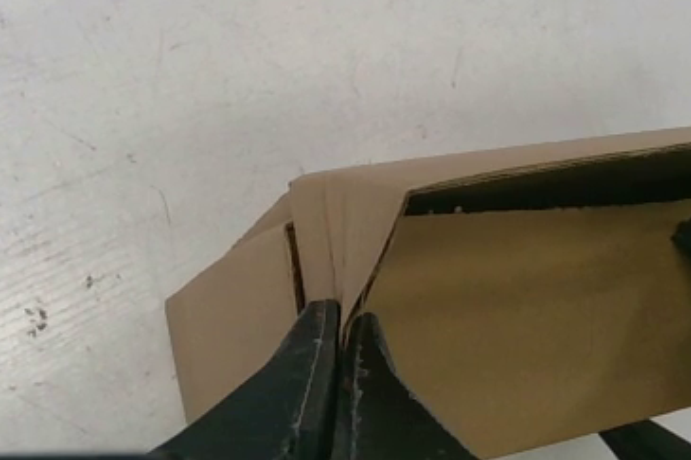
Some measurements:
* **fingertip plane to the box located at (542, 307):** 2.5 cm
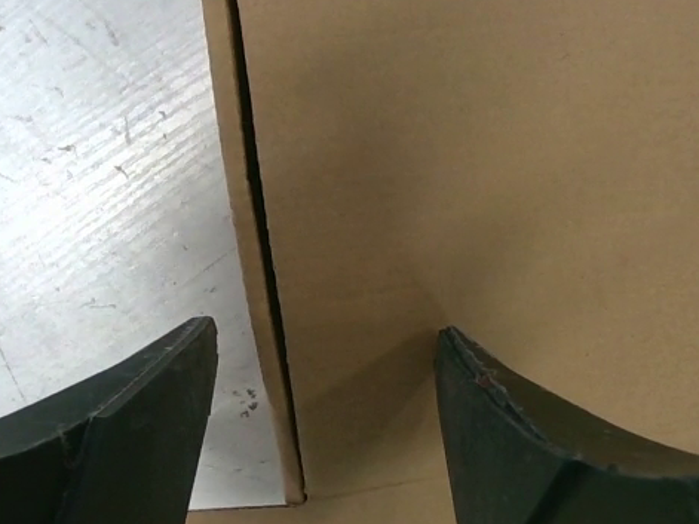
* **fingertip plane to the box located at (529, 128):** 4.0 cm
